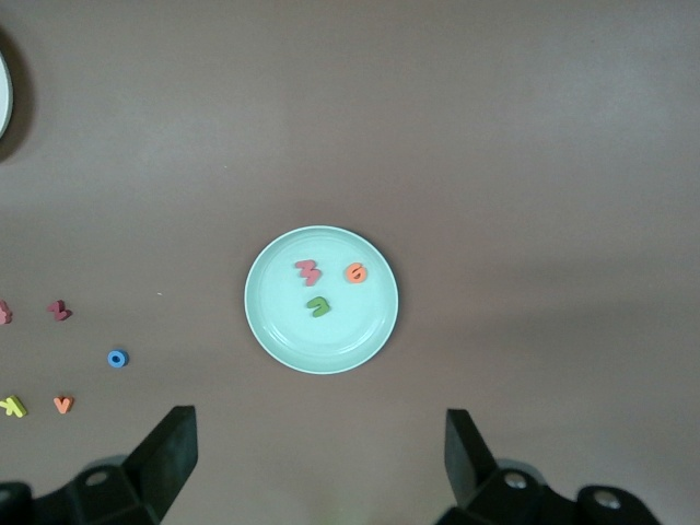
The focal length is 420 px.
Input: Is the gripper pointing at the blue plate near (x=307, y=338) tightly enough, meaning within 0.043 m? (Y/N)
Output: N
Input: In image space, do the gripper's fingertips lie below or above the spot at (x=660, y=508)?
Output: In the photo, the gripper's fingertips are above the spot at (x=660, y=508).
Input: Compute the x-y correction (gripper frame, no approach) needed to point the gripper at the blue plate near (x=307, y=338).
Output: Move the gripper 5 cm to the left and 9 cm down.
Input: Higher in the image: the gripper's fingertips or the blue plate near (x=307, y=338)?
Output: In the image, the blue plate near (x=307, y=338) appears higher than the gripper's fingertips.
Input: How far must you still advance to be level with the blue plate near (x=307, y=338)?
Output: Looks like 41 cm.
